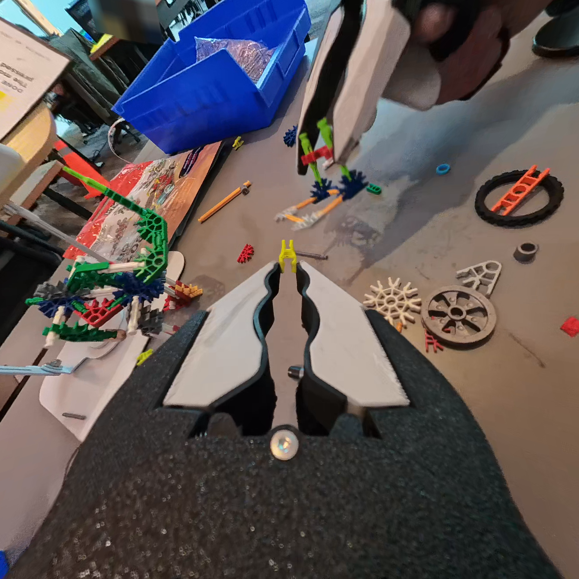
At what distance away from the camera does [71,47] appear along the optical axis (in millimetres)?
2555

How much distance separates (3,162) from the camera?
0.615 ft

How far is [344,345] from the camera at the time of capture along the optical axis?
0.080 m

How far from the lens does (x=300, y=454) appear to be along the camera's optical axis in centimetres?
5.0

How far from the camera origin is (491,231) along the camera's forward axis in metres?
0.169

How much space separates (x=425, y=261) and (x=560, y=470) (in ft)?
0.415

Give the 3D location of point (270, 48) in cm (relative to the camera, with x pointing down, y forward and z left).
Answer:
(-42.4, 42.7, 3.4)

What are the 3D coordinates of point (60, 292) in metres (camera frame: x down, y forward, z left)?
(0.002, 0.185, 0.174)

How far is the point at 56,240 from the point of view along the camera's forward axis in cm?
287.7

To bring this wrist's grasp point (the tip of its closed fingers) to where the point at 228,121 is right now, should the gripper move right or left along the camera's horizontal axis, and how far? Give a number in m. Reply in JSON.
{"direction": "left", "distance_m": 0.094}

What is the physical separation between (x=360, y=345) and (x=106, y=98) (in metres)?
4.326

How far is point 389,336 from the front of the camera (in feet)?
0.273

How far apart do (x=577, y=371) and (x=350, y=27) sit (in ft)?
0.774

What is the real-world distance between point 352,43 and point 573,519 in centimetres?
27.8

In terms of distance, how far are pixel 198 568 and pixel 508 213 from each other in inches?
8.91

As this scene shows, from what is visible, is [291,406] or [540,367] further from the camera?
[291,406]

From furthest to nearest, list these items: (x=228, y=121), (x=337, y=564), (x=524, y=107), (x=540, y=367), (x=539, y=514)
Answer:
(x=228, y=121), (x=524, y=107), (x=540, y=367), (x=539, y=514), (x=337, y=564)

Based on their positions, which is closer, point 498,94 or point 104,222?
point 498,94

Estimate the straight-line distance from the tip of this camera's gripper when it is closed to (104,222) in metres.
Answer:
0.481

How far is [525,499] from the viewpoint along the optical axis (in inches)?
4.43

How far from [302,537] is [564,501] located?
14.8cm

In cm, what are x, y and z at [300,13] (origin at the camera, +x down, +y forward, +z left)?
(-42.6, 37.6, -1.7)

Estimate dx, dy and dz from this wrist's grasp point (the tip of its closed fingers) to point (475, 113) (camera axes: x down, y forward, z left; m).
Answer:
(-0.141, 0.065, -0.165)

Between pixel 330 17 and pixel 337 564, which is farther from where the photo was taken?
pixel 330 17

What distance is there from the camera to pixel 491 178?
0.606ft

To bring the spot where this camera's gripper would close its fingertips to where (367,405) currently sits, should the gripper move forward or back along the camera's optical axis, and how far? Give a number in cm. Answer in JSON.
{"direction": "back", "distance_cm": 8.9}

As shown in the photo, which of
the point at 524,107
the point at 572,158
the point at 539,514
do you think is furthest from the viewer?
the point at 524,107
